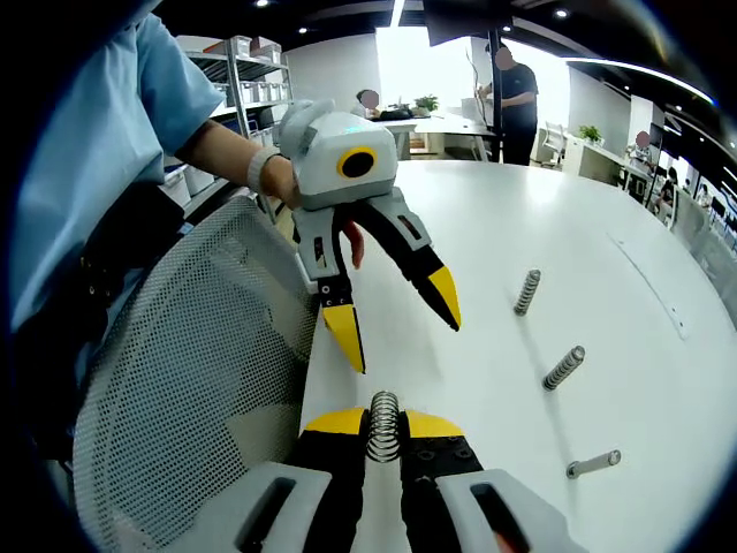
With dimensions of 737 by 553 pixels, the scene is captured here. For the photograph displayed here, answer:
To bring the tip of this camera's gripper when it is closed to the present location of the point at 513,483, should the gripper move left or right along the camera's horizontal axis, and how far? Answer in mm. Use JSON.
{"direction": "right", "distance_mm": 34}

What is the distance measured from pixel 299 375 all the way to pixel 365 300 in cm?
11.7

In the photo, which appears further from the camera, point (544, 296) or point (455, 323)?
point (544, 296)

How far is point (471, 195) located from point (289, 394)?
49.9 centimetres

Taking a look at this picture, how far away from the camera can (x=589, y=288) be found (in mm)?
252

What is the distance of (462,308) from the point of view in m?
0.258

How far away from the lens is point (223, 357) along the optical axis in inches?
7.83

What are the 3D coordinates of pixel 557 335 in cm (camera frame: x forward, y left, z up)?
(21.3, -19.6, -4.6)

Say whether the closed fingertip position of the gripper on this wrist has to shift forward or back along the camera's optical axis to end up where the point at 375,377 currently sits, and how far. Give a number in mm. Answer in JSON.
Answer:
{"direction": "forward", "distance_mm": 87}

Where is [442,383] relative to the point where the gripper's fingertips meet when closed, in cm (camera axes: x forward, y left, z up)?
(7.5, -5.2, -1.7)

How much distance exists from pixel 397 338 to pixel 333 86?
15.575ft

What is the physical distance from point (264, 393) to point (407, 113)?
132.24 inches

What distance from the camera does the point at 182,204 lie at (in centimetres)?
108.4

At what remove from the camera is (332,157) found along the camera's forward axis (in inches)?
5.26

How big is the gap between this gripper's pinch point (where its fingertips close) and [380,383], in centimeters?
8.4

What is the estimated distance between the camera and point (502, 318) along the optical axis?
0.791 feet

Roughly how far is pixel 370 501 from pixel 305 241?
204mm

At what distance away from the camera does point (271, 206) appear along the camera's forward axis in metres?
2.298

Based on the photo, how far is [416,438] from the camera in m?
0.081

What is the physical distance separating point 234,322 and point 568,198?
751mm

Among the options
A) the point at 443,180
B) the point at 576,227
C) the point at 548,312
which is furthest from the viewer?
the point at 443,180

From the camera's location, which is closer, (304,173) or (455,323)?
(304,173)

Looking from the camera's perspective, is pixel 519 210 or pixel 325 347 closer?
pixel 325 347

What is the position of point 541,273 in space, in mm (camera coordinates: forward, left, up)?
(283, -225, 27)

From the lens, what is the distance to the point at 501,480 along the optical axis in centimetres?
4.7

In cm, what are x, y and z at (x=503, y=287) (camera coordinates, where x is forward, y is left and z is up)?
(27.3, -15.4, 0.8)

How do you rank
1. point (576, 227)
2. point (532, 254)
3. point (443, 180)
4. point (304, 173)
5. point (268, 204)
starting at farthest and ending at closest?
point (268, 204)
point (443, 180)
point (576, 227)
point (532, 254)
point (304, 173)
